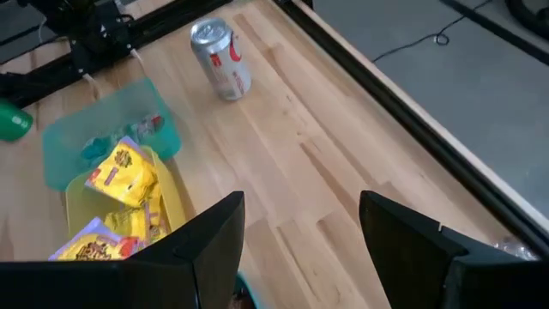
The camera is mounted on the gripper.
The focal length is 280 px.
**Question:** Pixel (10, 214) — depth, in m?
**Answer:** 0.448 meters

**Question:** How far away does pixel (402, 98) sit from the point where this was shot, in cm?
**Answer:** 41.5 centimeters

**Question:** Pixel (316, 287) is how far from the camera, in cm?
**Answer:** 32.7 centimeters

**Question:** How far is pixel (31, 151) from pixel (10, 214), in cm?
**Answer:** 11.9 centimeters

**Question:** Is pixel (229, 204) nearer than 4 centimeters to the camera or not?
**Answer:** no

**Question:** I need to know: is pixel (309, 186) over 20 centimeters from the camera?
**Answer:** yes

